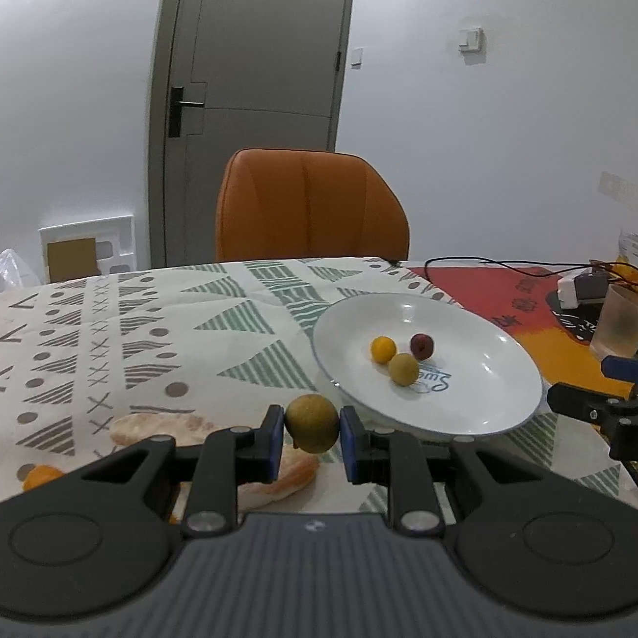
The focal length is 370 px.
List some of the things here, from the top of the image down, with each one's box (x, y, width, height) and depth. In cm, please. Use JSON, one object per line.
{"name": "gray door", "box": [162, 0, 187, 266], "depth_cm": 130.1}
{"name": "brown leather chair", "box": [216, 149, 193, 113], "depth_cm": 72.5}
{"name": "brown cardboard piece", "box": [47, 238, 54, 45], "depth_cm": 132.1}
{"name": "white power adapter", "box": [557, 267, 52, 43], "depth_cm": 49.9}
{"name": "white plate", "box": [312, 293, 230, 146], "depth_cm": 31.3}
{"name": "dark red round fruit", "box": [410, 333, 24, 28], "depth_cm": 32.9}
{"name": "orange round fruit", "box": [370, 336, 27, 28], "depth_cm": 31.9}
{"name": "orange round fruit", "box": [388, 353, 32, 33], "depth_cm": 29.1}
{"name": "orange round fruit", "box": [23, 465, 42, 26], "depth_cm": 14.3}

